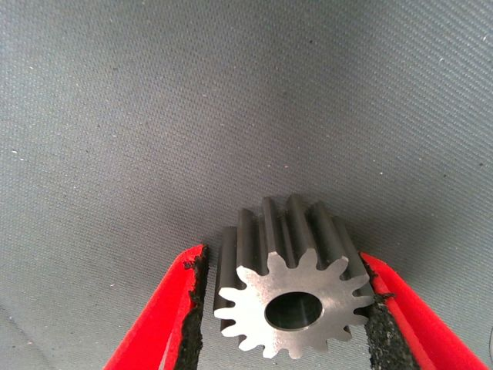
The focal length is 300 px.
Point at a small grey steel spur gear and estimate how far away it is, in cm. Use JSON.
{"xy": [291, 281], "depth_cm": 6.9}
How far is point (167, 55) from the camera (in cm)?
6.5
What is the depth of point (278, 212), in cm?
8.6
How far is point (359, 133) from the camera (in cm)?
7.6
